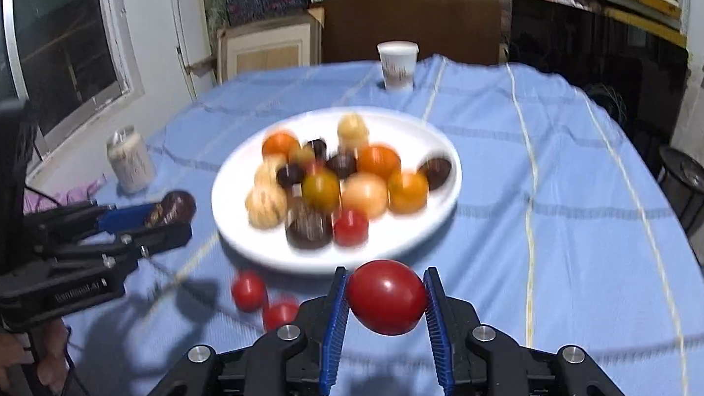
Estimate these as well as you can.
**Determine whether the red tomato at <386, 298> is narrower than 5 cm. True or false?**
true

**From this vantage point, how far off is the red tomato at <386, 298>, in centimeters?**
approx. 10.1 cm

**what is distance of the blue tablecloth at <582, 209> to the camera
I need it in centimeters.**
approx. 28.0 cm

